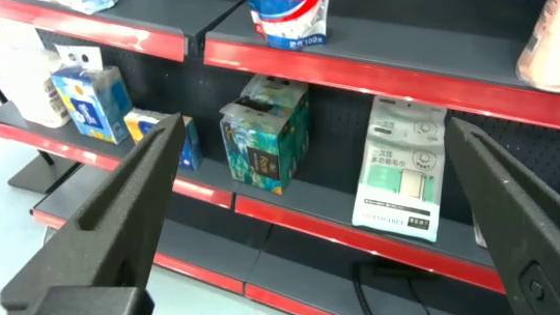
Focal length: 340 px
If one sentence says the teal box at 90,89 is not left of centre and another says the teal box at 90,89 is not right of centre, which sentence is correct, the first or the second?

The second.

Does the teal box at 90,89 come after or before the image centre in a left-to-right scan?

Before.

